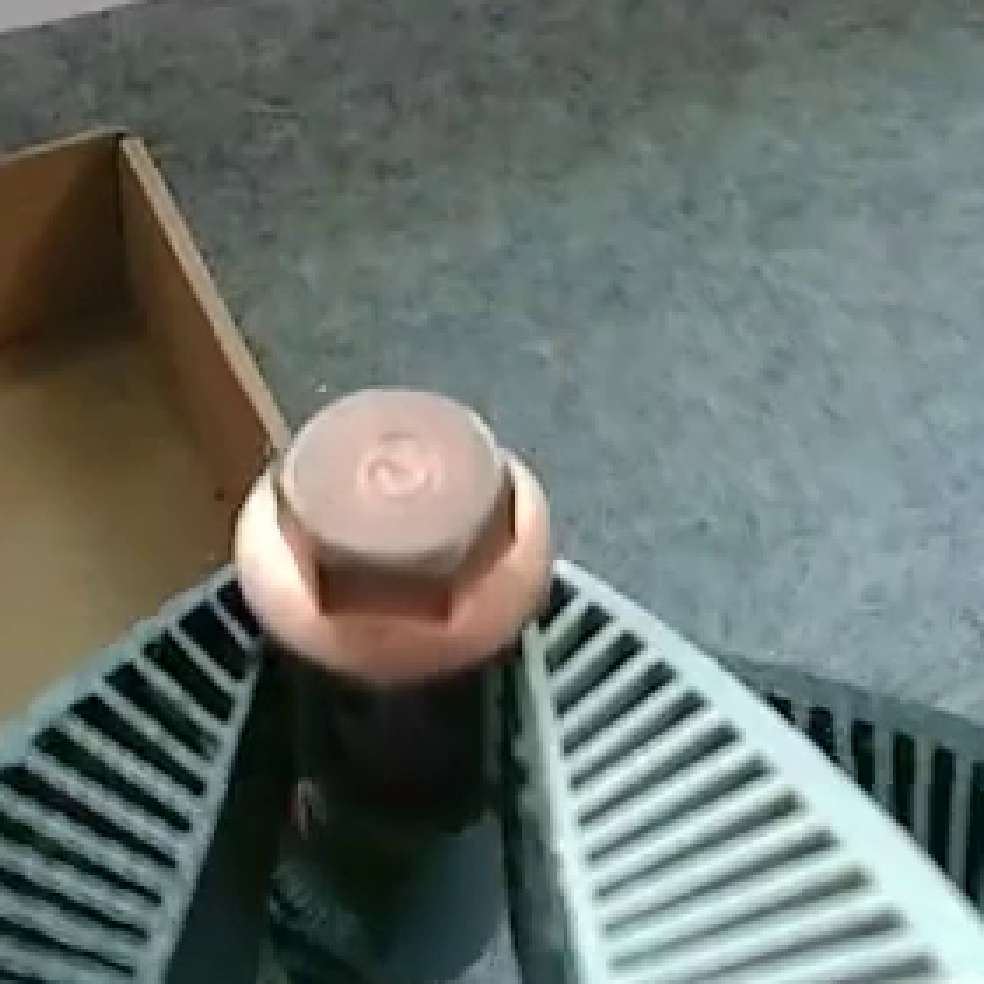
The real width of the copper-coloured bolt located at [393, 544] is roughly 0.8 inches.
